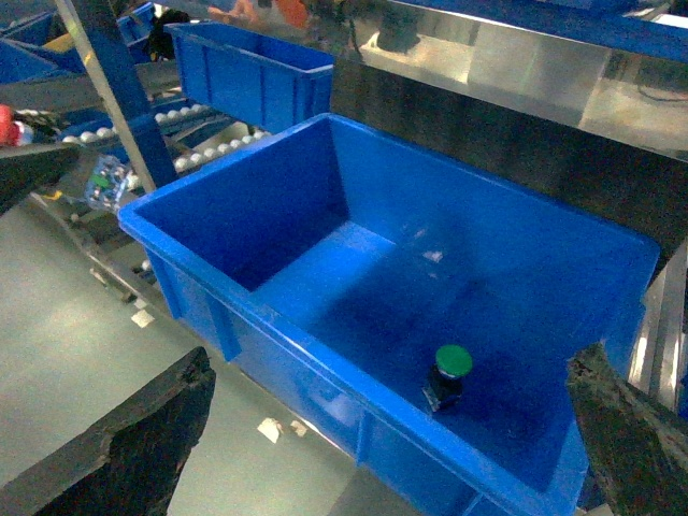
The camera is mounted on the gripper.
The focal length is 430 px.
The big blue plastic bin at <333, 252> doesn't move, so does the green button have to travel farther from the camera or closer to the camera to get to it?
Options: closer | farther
farther
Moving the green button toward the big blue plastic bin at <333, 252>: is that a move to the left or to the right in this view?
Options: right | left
left
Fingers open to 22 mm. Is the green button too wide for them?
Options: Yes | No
Yes
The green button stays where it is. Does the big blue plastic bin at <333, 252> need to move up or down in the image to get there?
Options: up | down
down
